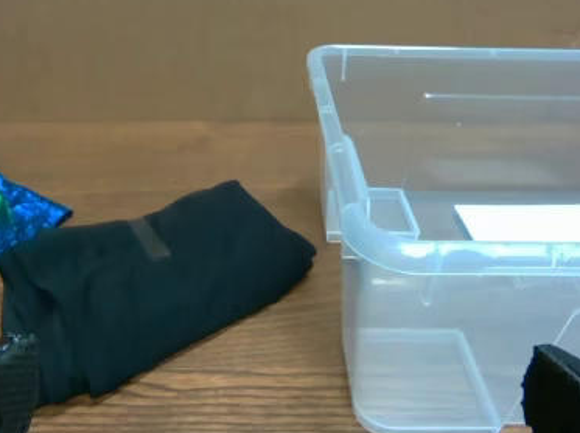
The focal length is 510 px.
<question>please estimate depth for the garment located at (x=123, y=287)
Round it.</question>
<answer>12 inches</answer>
